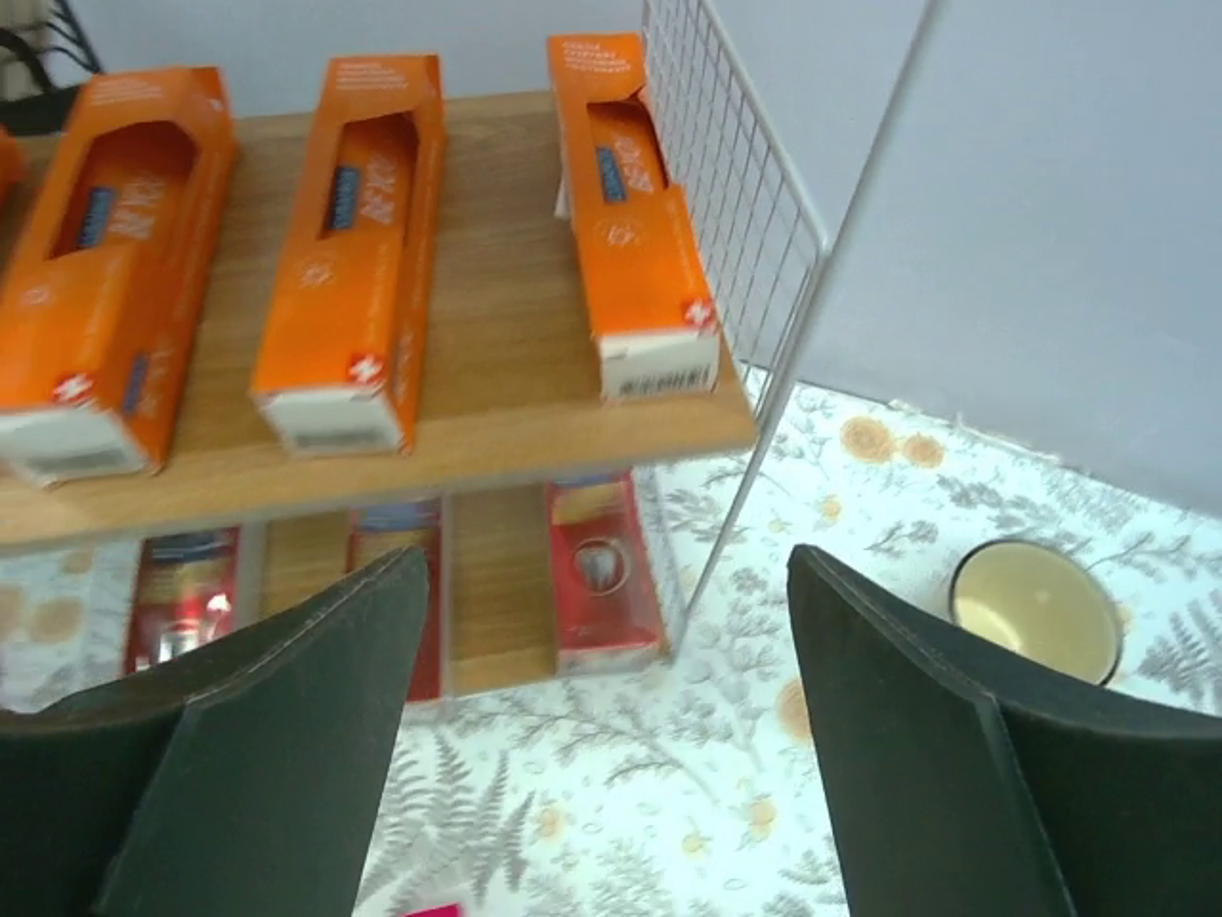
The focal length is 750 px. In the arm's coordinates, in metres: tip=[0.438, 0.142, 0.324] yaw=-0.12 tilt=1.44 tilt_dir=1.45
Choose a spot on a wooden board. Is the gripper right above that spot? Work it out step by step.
Wooden board: at (510, 411)
Going straight down, the gripper lands at: (587, 802)
Gap right in the picture ≈ -0.028 m
Gap up in the picture ≈ 0.076 m
Picture right, in the arm's axes = (cos(yaw), sin(yaw)) = (cos(-0.12), sin(-0.12)) = (0.993, -0.120)
Picture up, in the arm's axes = (-sin(yaw), cos(yaw)) = (0.120, 0.993)
Move = gap right * picture right + gap up * picture up = -0.028 * (0.993, -0.120) + 0.076 * (0.120, 0.993) = (-0.019, 0.079) m
Target = tip + move = (0.438, 0.142) + (-0.019, 0.079) = (0.419, 0.221) m
Length of the move = sqrt((-0.019)^2 + 0.079^2) = 0.081 m
Lined up (within 0.02 m)? 0.081 >= 0.02, so no
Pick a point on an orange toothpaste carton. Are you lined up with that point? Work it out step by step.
Orange toothpaste carton: at (107, 268)
Going straight down, the gripper lands at: (587, 802)
Gap right in the picture ≈ -0.145 m
Gap up in the picture ≈ 0.098 m
Picture right, in the arm's axes = (cos(yaw), sin(yaw)) = (cos(-0.12), sin(-0.12)) = (0.993, -0.120)
Picture up, in the arm's axes = (-sin(yaw), cos(yaw)) = (0.120, 0.993)
Move = gap right * picture right + gap up * picture up = -0.145 * (0.993, -0.120) + 0.098 * (0.120, 0.993) = (-0.132, 0.115) m
Target = tip + move = (0.438, 0.142) + (-0.132, 0.115) = (0.306, 0.257) m
Length of the move = sqrt((-0.132)^2 + 0.115^2) = 0.175 m
Lined up (within 0.02 m)? 0.175 >= 0.02, so no
